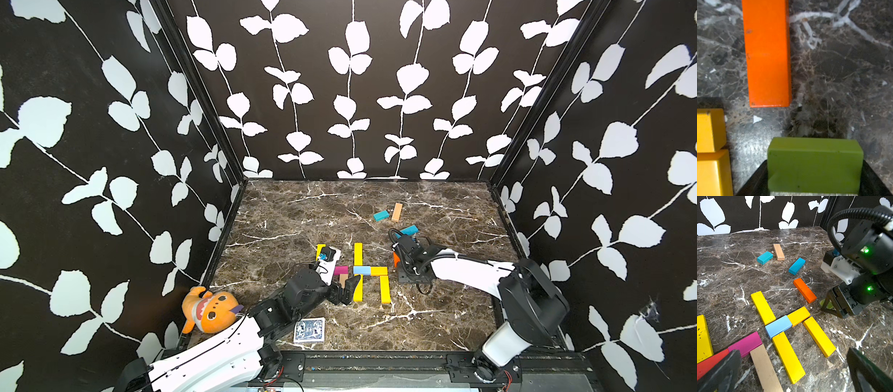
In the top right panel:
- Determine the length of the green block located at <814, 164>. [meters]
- 0.060 meters
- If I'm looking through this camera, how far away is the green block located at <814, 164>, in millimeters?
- 82 millimeters
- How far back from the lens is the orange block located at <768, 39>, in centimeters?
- 8.9 centimeters
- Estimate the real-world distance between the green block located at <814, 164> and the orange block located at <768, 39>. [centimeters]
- 8.3 centimeters
